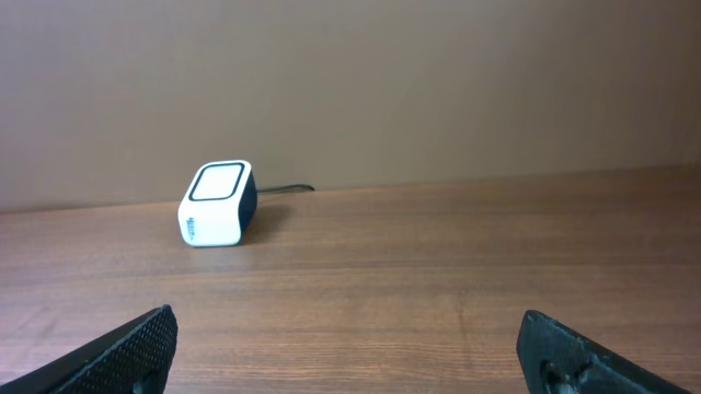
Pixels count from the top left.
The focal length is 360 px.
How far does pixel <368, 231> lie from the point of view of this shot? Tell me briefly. That's 500 mm.
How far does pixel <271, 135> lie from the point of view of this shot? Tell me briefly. That's 613 mm.
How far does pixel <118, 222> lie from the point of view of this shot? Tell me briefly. That's 618 mm.
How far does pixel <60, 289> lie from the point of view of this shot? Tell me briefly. That's 452 mm.
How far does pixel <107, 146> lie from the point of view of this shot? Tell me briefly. That's 642 mm.
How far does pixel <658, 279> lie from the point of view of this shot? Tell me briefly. That's 357 mm.
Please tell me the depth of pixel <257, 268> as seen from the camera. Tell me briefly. 447 mm, roughly.
